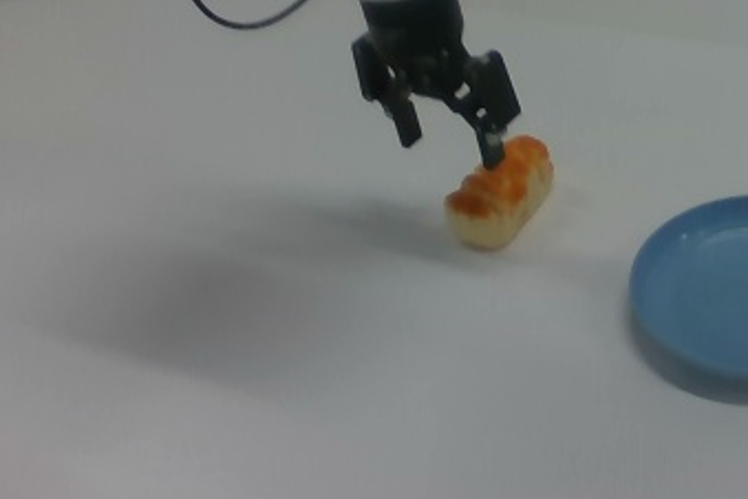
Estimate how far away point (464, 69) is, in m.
1.04
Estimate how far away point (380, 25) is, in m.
1.02
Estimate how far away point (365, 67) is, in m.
1.10
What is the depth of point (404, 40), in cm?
101.7
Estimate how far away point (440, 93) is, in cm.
105.3
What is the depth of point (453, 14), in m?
1.03
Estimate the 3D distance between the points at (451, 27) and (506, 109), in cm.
7.8
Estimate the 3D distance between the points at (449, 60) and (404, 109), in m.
0.10
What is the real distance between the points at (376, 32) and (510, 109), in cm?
12.1
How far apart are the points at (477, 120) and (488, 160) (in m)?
0.04
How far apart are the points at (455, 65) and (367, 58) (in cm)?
9.7
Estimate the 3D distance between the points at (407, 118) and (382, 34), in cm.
12.5
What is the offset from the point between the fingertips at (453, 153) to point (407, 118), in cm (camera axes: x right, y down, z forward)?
-4.0, -2.9, 1.3
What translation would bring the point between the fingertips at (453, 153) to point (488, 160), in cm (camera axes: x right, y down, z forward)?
3.0, 0.3, -4.2
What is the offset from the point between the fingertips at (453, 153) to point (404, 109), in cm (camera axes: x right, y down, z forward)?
-4.1, -3.7, 0.9
